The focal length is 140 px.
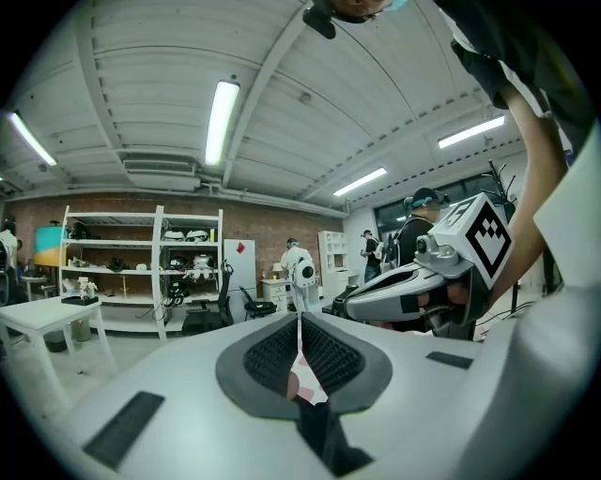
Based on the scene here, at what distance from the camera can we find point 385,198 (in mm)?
3686

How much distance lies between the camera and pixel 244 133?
5.480ft

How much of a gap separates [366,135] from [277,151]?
1.458m

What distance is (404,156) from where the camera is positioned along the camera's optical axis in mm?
2145

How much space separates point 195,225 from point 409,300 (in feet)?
9.515

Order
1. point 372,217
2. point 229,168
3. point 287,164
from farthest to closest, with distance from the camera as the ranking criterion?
point 372,217 > point 287,164 > point 229,168

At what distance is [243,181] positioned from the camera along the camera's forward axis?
9.290 feet

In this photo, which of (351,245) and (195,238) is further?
(351,245)

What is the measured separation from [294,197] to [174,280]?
3.315 meters

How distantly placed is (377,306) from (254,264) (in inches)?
95.20

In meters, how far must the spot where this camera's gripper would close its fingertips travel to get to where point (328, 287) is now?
3.857

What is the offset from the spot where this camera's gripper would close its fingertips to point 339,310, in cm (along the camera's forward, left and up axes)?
(21.5, -9.3, -11.6)

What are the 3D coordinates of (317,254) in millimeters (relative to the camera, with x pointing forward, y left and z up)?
(3960, -543, -338)

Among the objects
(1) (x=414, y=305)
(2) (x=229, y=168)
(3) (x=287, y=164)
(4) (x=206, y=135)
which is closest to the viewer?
(1) (x=414, y=305)

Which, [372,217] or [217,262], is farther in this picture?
[372,217]

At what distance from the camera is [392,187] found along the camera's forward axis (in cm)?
337.7

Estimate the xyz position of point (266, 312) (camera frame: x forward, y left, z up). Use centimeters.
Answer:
(188.4, 46.1, -100.3)

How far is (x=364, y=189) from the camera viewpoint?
3.560 m

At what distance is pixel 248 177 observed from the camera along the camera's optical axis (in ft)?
8.938

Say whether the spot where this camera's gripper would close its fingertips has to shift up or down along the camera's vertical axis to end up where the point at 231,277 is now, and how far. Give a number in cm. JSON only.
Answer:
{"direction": "down", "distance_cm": 51.6}

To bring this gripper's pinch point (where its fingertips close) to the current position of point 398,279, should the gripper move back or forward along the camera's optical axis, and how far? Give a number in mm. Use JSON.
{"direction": "forward", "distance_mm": 43}

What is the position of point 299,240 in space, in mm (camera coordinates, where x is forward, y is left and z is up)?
(3675, -13, 55)

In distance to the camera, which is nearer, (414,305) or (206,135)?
(414,305)

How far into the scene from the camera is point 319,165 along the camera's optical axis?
255.7cm

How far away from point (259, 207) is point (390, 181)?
333.8 centimetres

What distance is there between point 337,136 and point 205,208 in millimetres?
2754

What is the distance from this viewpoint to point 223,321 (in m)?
1.362
